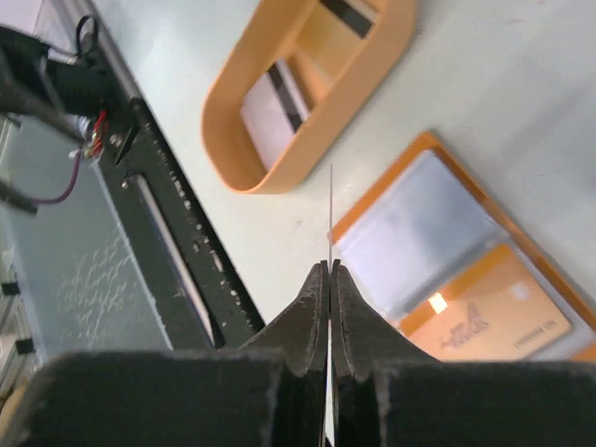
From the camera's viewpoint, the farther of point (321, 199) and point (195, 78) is point (195, 78).
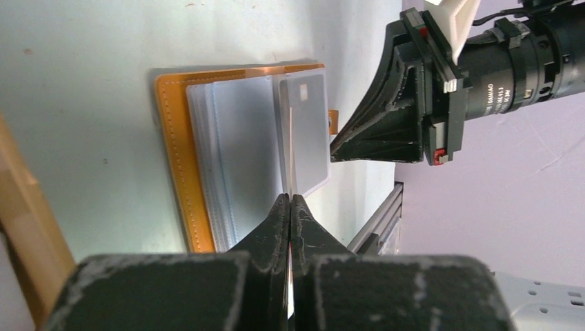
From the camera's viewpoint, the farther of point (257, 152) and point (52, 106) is point (257, 152).
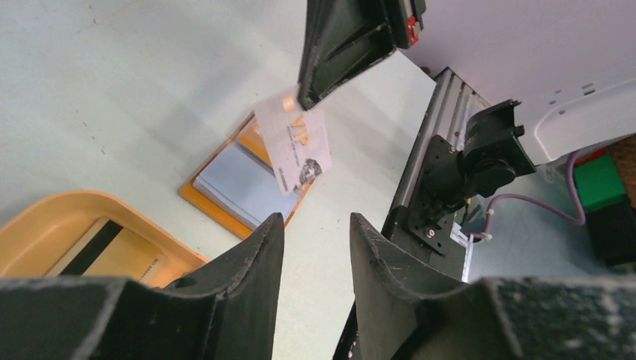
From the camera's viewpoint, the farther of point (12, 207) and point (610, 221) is point (610, 221).
